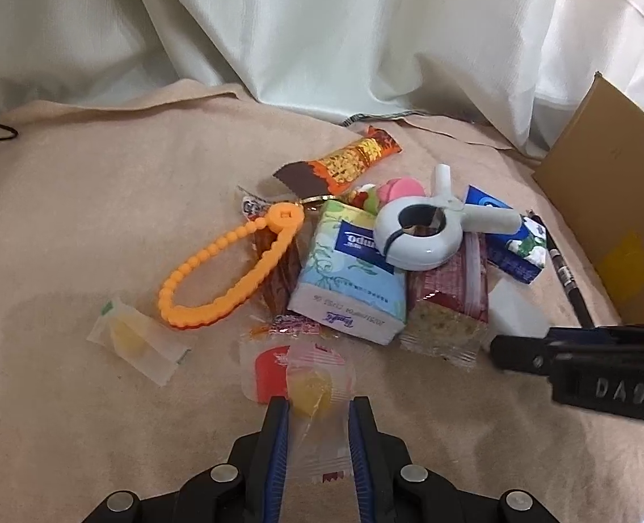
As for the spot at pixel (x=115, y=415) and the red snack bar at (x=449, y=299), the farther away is the red snack bar at (x=449, y=299).
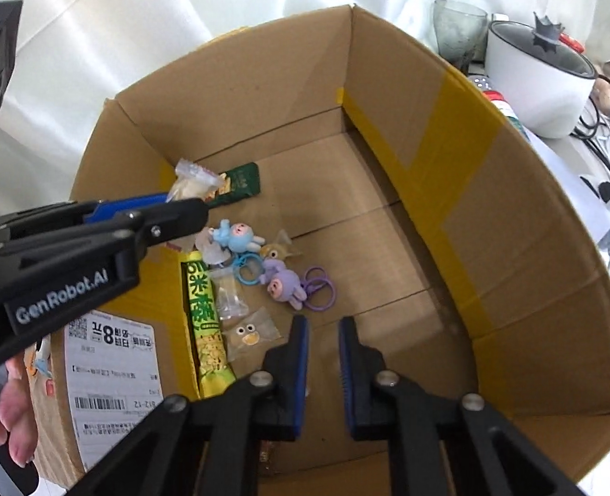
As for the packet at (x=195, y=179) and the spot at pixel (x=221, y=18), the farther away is the spot at pixel (x=221, y=18).
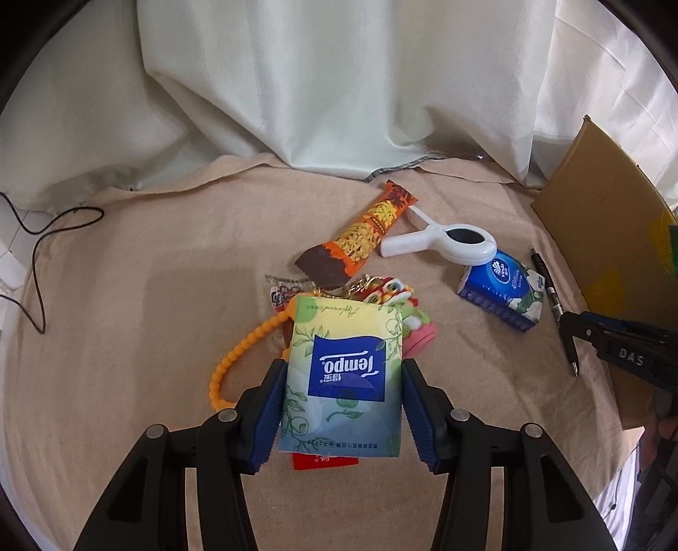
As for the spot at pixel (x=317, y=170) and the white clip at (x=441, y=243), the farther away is the spot at pixel (x=317, y=170).
